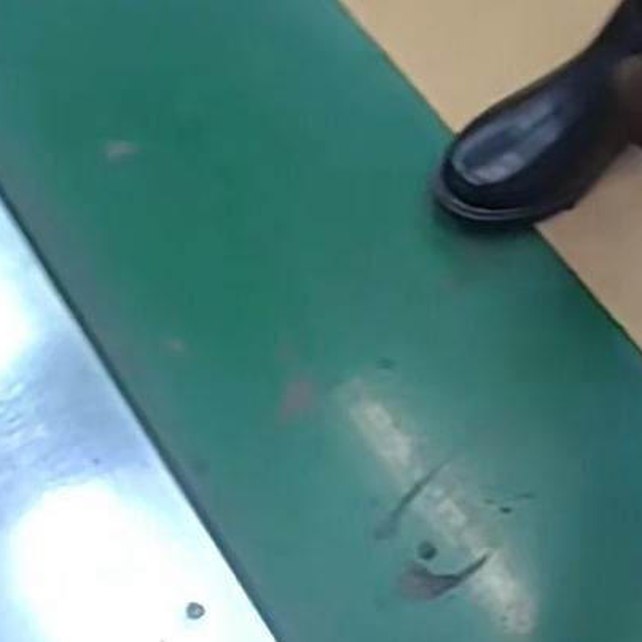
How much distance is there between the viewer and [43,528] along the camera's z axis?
0.645 m

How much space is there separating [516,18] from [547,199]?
0.155 m

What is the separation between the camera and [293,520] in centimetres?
65.2

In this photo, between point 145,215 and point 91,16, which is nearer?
point 145,215

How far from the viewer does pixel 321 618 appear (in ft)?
2.052

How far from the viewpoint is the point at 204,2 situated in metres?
0.835

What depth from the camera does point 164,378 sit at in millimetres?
684

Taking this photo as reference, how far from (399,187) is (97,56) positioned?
266 millimetres

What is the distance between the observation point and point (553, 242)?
71.9cm

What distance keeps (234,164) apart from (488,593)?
1.186ft

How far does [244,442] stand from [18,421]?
0.147m

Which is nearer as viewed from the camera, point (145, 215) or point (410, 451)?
point (410, 451)

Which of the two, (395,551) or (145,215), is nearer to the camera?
(395,551)

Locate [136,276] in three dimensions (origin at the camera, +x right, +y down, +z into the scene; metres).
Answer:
(-0.129, -0.031, 0.721)

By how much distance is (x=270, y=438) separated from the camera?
2.214 feet

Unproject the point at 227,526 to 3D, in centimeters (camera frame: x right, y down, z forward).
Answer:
(-5.9, 12.9, 64.5)

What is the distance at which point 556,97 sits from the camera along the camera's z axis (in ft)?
2.162

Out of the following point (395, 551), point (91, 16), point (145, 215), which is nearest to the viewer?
point (395, 551)

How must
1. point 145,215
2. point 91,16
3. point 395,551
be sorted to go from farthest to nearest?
point 91,16 → point 145,215 → point 395,551

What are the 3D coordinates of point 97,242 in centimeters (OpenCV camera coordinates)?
(-15.8, -5.6, 73.2)

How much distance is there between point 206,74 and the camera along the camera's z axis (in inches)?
31.81

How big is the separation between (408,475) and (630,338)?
0.588ft

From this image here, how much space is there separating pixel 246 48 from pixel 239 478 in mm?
355
